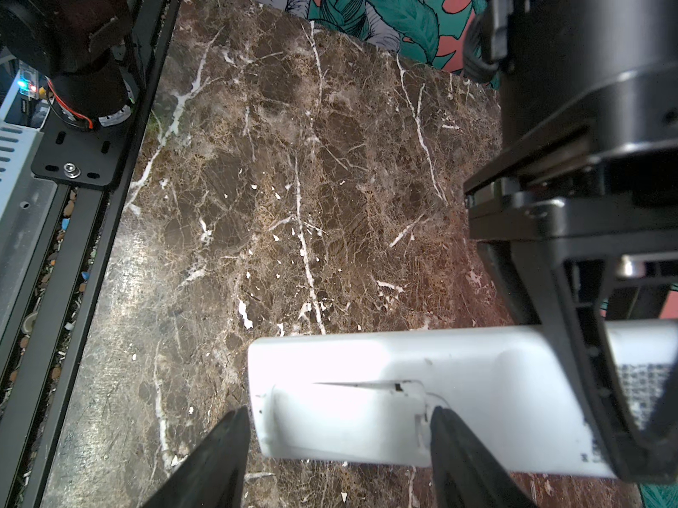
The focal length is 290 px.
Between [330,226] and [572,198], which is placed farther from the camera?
[330,226]

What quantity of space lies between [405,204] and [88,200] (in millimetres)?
386

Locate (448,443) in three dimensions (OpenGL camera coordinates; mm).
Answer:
(29, -48, -75)

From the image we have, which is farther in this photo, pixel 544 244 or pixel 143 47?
pixel 143 47

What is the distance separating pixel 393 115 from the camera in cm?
48.8

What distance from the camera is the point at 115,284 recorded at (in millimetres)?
280

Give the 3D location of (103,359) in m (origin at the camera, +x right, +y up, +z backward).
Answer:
(-0.218, -0.091, -0.258)

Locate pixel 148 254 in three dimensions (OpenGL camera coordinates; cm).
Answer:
(-20.1, -0.1, -29.9)

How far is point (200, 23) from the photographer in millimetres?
419

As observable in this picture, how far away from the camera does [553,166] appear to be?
7.4 cm

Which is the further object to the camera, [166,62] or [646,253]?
[166,62]

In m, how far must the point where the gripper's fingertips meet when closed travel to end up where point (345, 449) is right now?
0.025

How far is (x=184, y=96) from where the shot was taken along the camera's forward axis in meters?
0.372

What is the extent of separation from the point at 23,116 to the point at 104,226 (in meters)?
0.143

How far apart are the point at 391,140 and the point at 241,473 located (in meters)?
0.463

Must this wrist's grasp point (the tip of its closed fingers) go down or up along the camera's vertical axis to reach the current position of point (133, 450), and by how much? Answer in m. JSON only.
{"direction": "down", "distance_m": 0.108}

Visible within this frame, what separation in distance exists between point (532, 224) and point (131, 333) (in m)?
0.328

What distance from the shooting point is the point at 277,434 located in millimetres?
114

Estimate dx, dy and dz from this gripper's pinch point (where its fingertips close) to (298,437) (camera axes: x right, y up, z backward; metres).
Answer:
(-0.014, -0.016, -0.020)

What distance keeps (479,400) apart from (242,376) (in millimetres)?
252

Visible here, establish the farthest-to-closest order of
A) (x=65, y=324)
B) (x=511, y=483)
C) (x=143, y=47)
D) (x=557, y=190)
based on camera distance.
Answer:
(x=143, y=47)
(x=65, y=324)
(x=557, y=190)
(x=511, y=483)

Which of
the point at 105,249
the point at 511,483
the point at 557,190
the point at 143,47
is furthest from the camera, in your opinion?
the point at 143,47

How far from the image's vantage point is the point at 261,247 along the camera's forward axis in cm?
34.0

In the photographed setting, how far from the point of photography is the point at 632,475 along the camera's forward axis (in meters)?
0.087

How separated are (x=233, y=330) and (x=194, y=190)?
0.529ft

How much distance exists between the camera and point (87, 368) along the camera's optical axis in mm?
253

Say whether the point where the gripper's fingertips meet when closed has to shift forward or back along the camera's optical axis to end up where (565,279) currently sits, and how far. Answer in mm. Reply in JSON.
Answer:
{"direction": "back", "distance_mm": 19}
